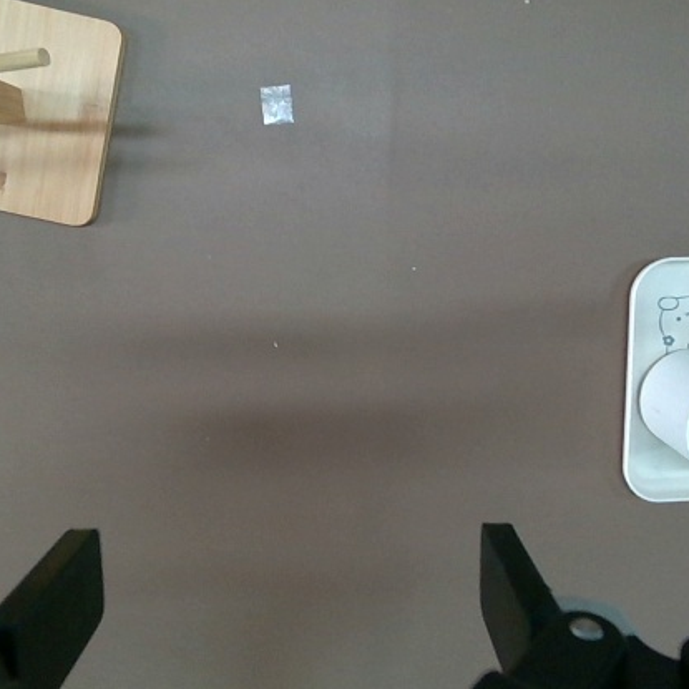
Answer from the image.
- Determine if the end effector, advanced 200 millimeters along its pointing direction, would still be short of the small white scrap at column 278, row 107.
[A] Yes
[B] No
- A
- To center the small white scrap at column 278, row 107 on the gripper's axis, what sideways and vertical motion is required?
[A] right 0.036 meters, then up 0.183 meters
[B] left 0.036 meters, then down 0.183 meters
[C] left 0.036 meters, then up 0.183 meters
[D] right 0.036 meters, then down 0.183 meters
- C
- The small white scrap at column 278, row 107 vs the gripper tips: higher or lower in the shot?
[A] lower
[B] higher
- B
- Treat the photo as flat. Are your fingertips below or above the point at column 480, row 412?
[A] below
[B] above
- A
